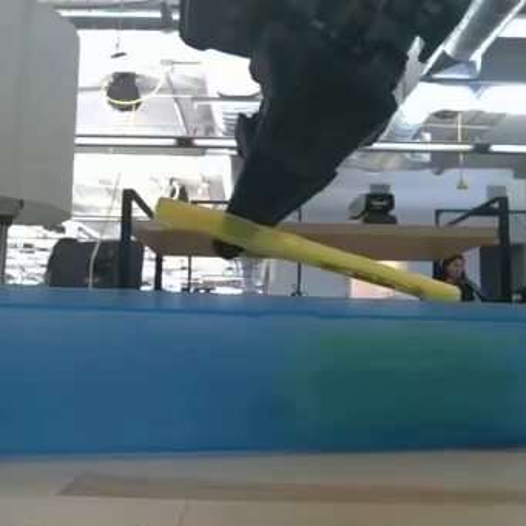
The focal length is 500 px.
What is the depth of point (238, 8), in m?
0.231
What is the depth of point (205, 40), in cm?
25.8
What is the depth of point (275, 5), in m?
0.226
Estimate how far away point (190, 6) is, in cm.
23.6
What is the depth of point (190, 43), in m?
0.258
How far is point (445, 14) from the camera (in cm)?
15.3
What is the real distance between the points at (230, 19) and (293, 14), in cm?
3.7
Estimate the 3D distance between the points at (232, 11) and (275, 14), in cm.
6.2
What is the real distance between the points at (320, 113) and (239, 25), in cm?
7.6
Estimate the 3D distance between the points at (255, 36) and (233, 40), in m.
0.012
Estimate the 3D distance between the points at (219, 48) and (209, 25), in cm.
1.6
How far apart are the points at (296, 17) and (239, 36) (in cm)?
4.2
